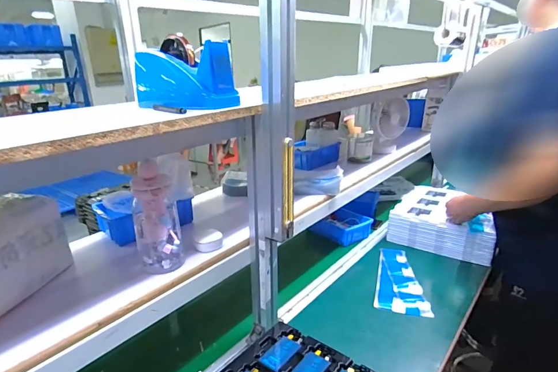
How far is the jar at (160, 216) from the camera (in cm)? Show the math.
Opposite edges: (147, 159), (163, 273)
Actual span ≈ 19.8 cm
Apparent span = sqrt((163 - 147)^2 + (273 - 159)^2) = 115 px
Focal length ≈ 350 px
Distance = focal length * actual span / apparent span = 350 * 19.8 / 115 = 60.3 cm
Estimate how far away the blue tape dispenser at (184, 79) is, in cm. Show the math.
Opposite edges: (134, 74), (233, 74)
Actual span ≈ 17.3 cm
Apparent span = 233 - 134 = 99 px
Distance = focal length * actual span / apparent span = 350 * 17.3 / 99 = 61.2 cm
